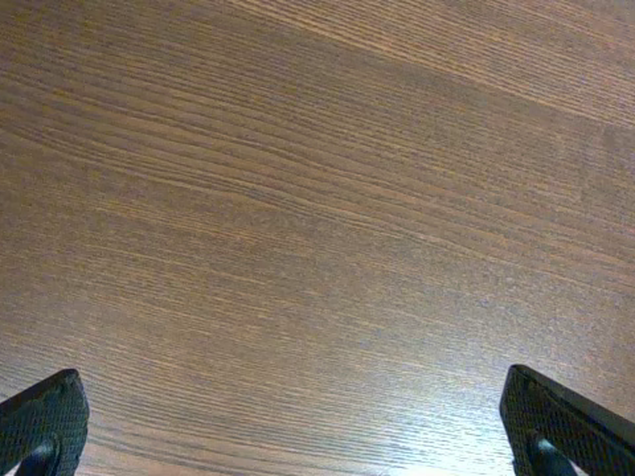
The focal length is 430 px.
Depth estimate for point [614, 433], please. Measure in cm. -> 6.6 cm.
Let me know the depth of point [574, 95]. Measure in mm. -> 280 mm.
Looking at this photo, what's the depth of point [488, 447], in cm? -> 28.3 cm.
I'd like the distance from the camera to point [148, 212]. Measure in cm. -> 24.2 cm.
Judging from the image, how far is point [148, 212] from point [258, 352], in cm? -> 10.4 cm.
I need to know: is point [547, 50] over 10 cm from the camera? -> Yes.
